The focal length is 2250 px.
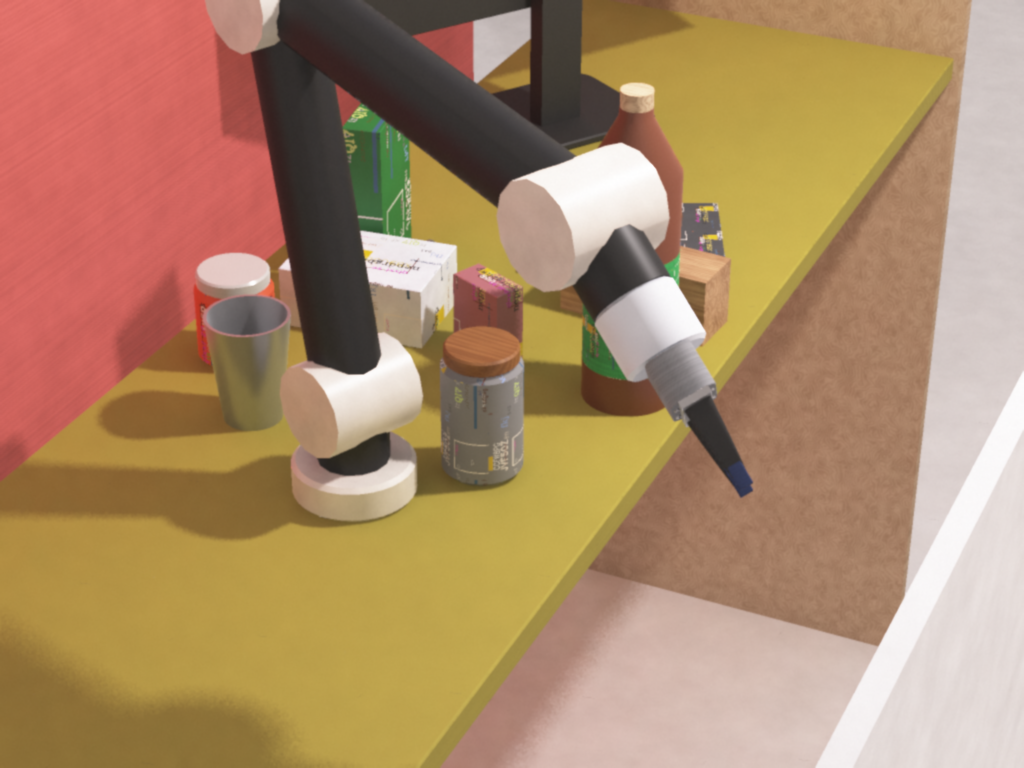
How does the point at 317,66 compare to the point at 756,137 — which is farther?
the point at 756,137

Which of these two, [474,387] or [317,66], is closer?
[317,66]

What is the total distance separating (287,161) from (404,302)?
14.67 inches

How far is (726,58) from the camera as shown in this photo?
9.333 ft

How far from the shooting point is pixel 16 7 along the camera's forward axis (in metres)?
2.164

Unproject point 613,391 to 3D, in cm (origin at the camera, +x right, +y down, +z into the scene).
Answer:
(9.4, 0.7, 209.3)

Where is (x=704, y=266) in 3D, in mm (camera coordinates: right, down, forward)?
(189, -115, 2210)

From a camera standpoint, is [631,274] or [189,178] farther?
[189,178]

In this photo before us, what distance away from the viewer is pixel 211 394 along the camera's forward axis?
2.137 metres

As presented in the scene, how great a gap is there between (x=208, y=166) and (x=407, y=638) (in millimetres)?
915

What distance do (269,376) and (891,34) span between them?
1163 mm

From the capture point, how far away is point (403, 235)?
7.765ft

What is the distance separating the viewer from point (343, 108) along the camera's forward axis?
111.78 inches

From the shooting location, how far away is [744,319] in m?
2.264

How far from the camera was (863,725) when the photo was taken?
136.8 cm

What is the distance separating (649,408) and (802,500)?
1.207 meters

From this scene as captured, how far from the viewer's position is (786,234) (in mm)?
2426
